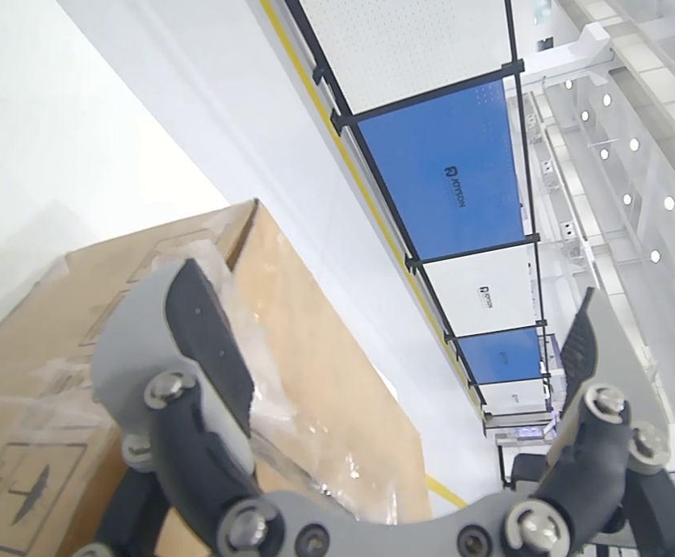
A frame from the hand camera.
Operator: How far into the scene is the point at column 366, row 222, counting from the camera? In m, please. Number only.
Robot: 2.66
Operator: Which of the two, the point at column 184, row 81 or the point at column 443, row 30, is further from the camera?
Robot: point at column 443, row 30
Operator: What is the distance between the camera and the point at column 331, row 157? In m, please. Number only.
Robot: 2.29
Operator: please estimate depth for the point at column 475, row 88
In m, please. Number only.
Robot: 2.11
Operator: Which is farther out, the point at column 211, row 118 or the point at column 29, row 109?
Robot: point at column 211, row 118
